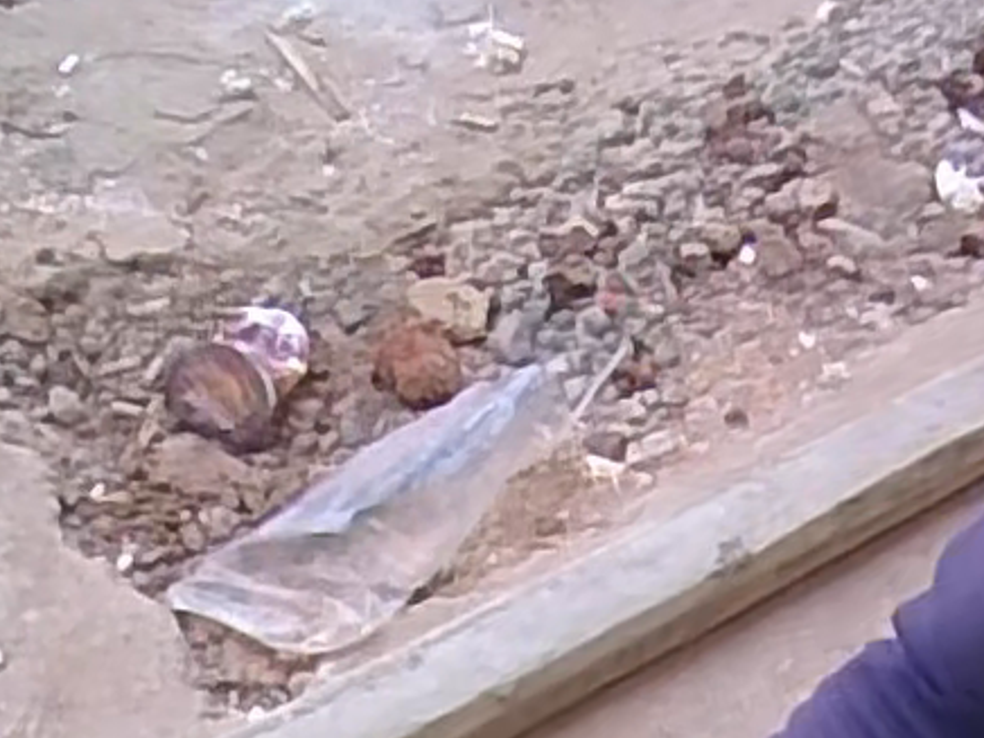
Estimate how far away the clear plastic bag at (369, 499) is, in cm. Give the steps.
Opposite edges: (227, 630), (609, 369)
True size ≈ 27.0 cm
Size in pixels = √((609 - 227)² + (630 - 369)²) = 463 px
Focal length ≈ 1460 px
Distance = focal length × true size / size in pixels = 1460 × 27.0 / 463 = 85.1 cm
